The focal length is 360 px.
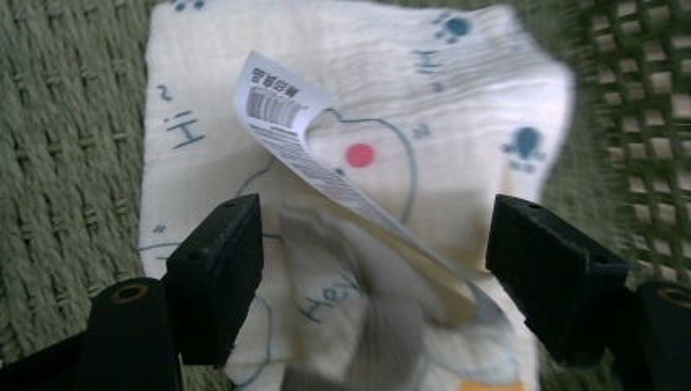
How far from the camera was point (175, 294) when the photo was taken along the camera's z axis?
66 millimetres

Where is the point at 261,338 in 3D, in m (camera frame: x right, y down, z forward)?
(-0.030, 0.051, 0.126)

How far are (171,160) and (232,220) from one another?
6.2 cm

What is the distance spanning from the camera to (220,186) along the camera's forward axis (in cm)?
12.6

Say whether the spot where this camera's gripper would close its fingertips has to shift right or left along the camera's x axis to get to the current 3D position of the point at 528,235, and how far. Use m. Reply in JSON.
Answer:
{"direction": "right", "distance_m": 0.032}

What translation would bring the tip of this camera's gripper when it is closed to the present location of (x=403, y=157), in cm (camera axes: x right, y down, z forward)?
(0.9, -2.0, 0.1)

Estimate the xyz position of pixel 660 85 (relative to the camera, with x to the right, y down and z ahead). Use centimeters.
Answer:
(12.1, -4.2, 13.5)

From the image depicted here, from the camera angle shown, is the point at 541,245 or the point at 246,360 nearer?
the point at 541,245

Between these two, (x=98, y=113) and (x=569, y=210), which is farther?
(x=569, y=210)

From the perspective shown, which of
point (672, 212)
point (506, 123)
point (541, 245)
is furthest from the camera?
point (672, 212)

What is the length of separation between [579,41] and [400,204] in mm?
123

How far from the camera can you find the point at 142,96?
5.18 inches

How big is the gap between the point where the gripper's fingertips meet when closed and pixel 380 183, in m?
0.012

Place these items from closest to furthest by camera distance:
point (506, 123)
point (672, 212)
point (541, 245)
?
point (541, 245) < point (506, 123) < point (672, 212)

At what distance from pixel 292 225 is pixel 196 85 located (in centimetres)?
6.5

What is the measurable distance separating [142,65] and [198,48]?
0.023 metres

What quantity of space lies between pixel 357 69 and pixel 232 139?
5.3cm

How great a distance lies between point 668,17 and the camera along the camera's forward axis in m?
0.128

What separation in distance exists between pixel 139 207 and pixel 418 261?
0.336 ft

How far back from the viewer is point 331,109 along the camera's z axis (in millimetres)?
124

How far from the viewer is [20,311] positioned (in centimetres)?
12.5

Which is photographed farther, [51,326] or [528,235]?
[51,326]

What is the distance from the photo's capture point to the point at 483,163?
11.2 centimetres

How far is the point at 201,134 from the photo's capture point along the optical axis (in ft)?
0.425

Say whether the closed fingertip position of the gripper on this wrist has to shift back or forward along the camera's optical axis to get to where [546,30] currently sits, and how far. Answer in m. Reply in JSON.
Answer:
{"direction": "forward", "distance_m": 0.044}

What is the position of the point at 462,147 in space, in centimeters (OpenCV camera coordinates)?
(3.7, -1.5, 11.2)

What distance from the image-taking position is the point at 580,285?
66 millimetres
